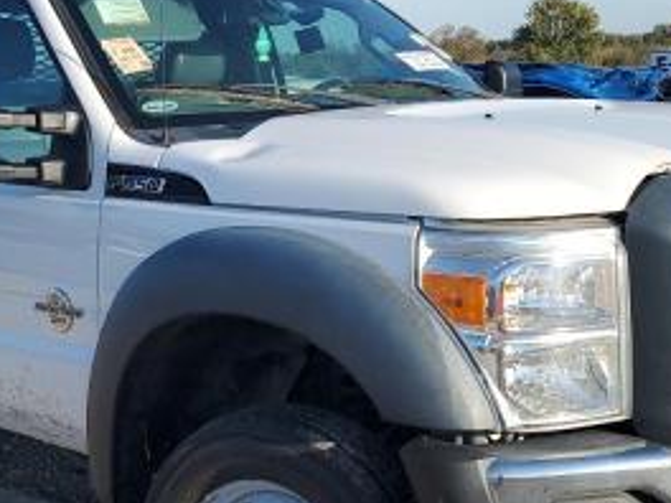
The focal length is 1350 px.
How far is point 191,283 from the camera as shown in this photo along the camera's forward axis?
133 inches

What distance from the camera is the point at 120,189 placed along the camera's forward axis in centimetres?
375

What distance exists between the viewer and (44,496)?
17.4 feet

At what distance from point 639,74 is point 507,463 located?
14812 mm

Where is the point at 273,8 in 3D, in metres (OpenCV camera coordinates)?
(-0.22, -0.83, 4.64)

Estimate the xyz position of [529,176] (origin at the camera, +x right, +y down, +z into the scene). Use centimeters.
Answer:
(43, -17, 307)

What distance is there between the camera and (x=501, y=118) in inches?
147

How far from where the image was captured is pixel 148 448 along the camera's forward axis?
152 inches

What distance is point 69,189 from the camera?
12.8ft

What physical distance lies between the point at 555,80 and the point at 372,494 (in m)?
13.2

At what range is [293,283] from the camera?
3.15 m

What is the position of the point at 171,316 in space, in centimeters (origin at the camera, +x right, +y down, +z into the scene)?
(-42, 17, 343)

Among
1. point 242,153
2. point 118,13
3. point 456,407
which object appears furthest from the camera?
point 118,13

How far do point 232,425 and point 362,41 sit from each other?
1827mm

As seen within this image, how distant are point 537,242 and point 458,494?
0.57m

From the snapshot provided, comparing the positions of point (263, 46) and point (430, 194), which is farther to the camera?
point (263, 46)

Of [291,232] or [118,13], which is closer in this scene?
[291,232]

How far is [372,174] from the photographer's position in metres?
3.20

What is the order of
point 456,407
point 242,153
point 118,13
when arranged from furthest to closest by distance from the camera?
1. point 118,13
2. point 242,153
3. point 456,407

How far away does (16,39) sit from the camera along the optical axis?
4287 millimetres

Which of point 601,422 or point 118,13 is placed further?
point 118,13

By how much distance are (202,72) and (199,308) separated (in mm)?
1039

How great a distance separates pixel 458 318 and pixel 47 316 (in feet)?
5.09
